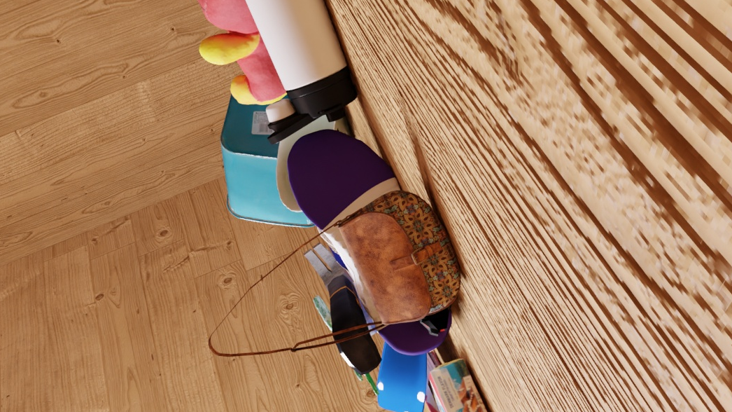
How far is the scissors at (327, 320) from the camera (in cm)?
67.4
